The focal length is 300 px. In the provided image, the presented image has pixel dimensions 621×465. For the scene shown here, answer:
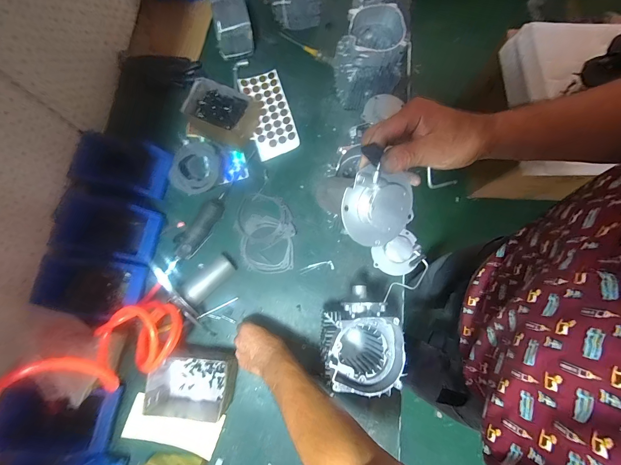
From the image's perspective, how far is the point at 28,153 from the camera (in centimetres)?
54.0

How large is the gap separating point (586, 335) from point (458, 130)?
0.20m

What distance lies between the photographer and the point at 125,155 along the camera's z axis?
65.5 centimetres

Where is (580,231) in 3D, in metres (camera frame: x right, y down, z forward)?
(0.228, -0.001, 0.249)

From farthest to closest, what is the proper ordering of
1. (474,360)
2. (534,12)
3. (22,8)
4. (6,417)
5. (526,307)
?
(534,12)
(6,417)
(22,8)
(474,360)
(526,307)

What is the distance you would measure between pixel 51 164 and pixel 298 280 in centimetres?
55.2

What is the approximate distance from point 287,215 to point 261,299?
203 mm

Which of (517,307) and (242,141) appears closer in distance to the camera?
(517,307)

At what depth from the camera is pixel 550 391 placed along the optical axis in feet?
0.71

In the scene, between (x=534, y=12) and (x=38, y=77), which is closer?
(x=38, y=77)

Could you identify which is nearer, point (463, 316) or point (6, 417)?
point (463, 316)

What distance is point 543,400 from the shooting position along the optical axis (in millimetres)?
222

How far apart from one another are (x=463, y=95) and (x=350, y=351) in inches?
63.92

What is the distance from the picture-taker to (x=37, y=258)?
0.57m

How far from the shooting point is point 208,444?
536 millimetres

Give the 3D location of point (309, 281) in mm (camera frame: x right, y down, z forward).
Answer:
(-3, 112, 672)

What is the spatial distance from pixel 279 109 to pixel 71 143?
1.531ft

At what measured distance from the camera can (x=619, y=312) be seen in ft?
0.62

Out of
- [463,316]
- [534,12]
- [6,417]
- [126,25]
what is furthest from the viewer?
[534,12]

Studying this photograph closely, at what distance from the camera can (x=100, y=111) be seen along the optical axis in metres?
0.70

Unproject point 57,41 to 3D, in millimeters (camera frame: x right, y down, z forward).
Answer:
(-492, -372, 573)

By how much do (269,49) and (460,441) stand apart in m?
1.19

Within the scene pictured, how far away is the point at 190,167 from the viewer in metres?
0.70
